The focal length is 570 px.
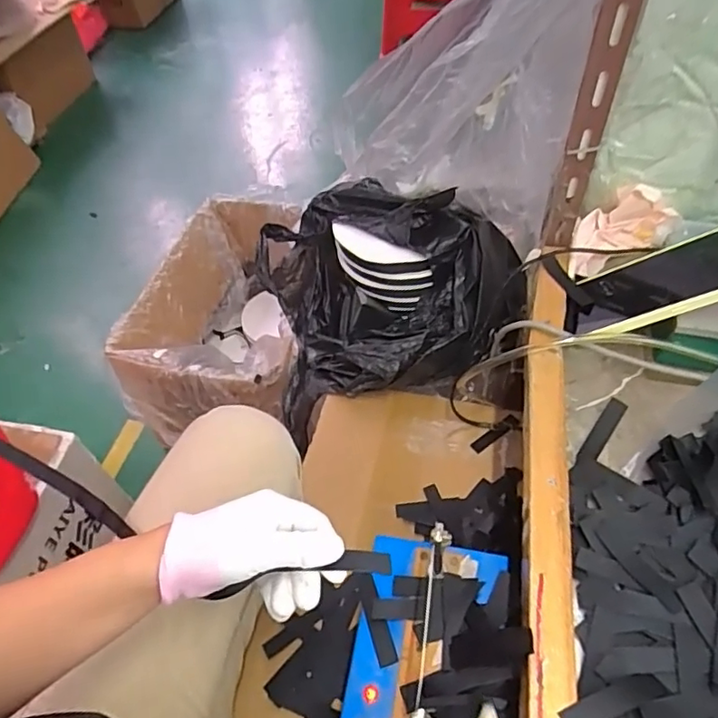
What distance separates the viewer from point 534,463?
0.44 metres

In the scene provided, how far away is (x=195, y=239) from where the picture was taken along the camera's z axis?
4.200 ft

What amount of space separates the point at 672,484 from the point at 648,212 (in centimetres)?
31.0

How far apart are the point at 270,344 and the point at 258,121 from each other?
1.37 meters

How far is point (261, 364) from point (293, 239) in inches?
8.82

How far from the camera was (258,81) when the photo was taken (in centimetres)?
238.2

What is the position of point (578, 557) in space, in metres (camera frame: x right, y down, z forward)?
(0.159, 0.143, 0.409)

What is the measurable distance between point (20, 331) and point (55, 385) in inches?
10.12

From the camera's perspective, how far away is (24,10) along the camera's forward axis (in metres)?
2.00

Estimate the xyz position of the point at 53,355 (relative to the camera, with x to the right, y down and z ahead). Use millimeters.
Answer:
(-801, -8, 1484)

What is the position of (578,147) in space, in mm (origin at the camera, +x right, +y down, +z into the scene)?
(196, -189, 506)

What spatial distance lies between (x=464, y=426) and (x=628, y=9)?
1.491 ft

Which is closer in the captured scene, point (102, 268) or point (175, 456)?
point (175, 456)

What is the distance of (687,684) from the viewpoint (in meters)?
0.35

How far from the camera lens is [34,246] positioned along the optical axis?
5.922ft

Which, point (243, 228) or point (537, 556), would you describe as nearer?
point (537, 556)

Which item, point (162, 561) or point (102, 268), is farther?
point (102, 268)

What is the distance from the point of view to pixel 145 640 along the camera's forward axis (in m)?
0.44

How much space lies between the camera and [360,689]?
1.398ft

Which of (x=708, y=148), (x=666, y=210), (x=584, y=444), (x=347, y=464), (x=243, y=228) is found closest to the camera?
(x=584, y=444)

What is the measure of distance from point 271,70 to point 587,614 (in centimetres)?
255.2

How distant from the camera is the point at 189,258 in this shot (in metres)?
1.23

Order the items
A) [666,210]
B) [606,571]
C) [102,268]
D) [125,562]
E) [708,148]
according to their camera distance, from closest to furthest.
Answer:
[125,562]
[606,571]
[708,148]
[666,210]
[102,268]
